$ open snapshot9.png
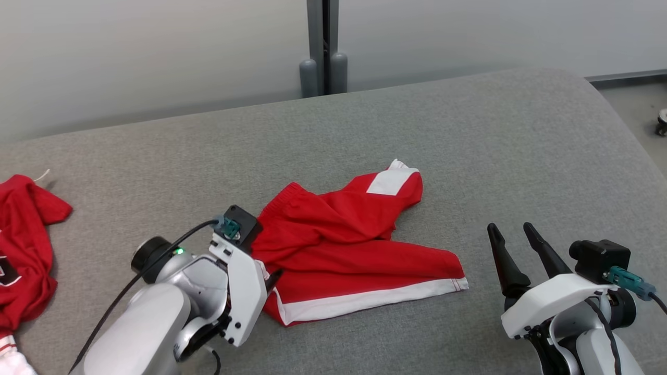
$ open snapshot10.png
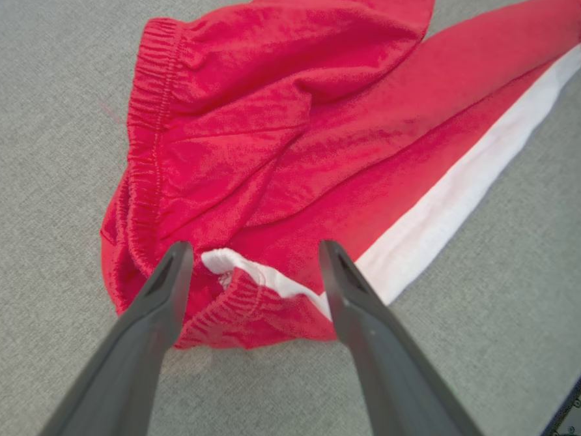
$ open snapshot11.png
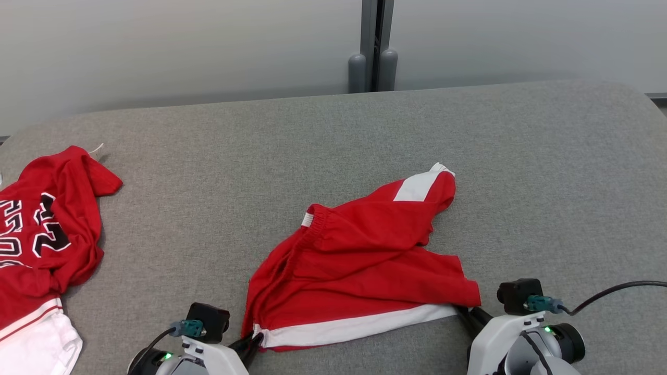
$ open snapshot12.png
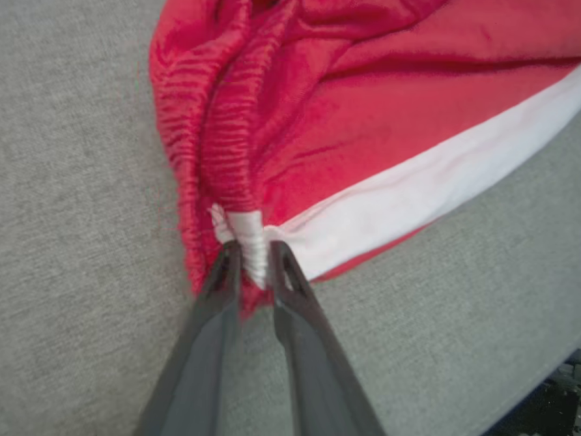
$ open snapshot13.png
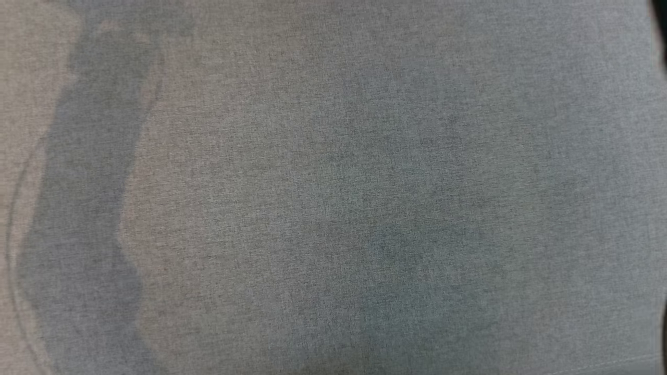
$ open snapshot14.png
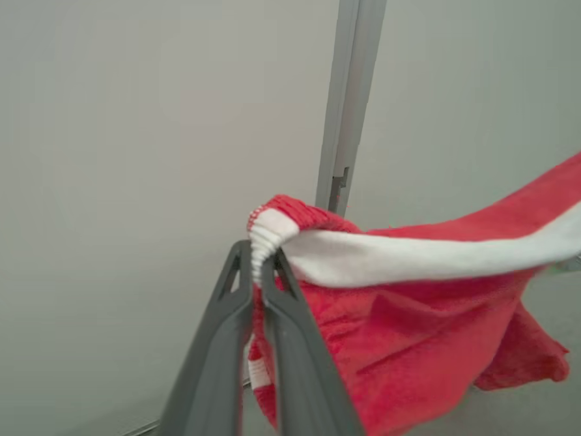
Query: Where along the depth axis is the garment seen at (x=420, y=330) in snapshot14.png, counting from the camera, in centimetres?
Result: 15.4cm
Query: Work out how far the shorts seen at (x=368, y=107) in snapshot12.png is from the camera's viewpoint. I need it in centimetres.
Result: 13.2cm
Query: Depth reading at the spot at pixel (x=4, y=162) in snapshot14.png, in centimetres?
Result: 24.6cm
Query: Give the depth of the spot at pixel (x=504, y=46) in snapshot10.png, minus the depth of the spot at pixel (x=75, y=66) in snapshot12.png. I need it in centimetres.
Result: 7.0cm
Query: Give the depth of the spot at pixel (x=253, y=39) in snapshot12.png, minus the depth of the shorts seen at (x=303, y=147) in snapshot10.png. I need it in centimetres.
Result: -6.1cm
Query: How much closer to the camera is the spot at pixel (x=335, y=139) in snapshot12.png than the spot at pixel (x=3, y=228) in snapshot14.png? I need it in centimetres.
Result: 14.1cm
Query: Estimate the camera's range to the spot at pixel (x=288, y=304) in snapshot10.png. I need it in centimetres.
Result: 13.9cm
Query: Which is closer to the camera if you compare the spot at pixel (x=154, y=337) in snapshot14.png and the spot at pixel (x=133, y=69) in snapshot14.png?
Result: the spot at pixel (x=133, y=69) in snapshot14.png
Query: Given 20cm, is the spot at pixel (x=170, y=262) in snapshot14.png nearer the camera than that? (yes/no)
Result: no
